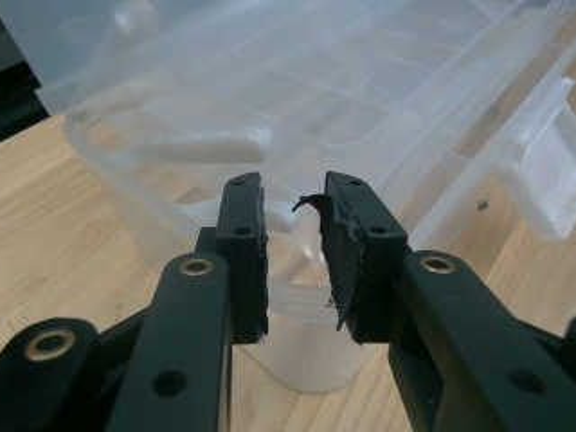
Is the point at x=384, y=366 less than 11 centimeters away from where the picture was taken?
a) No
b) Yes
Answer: a
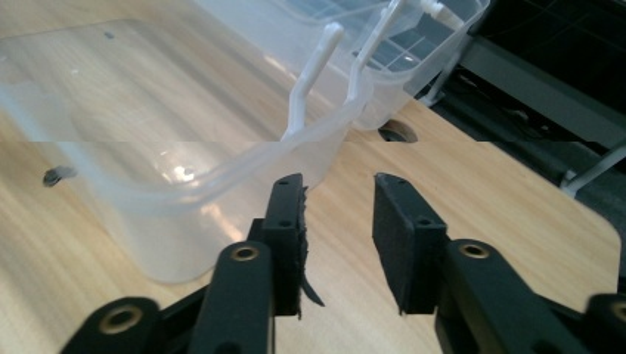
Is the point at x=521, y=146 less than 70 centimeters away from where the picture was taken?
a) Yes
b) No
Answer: b
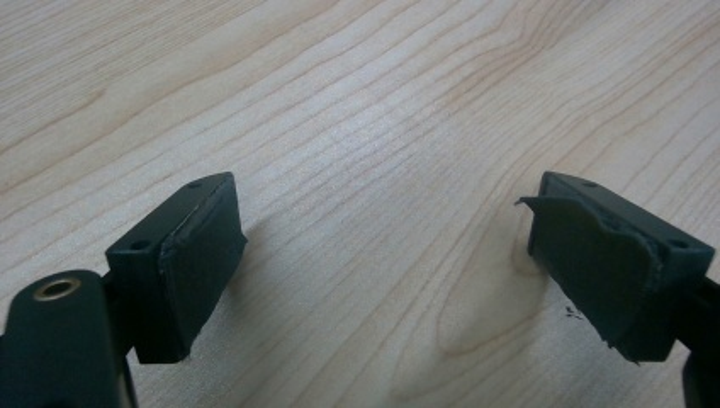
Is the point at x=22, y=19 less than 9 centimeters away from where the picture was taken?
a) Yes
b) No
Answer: b
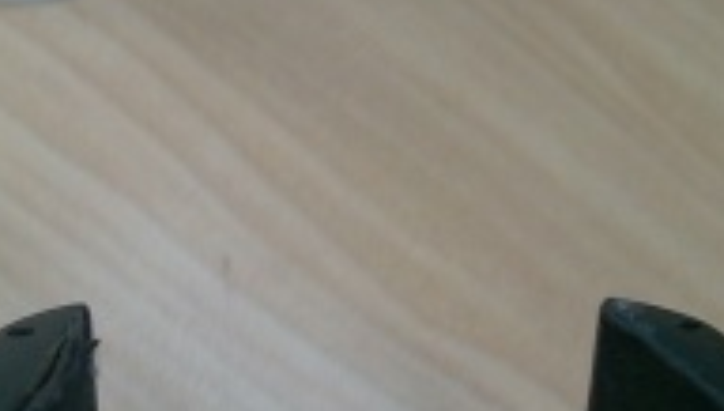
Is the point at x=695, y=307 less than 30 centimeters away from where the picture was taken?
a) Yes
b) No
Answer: a
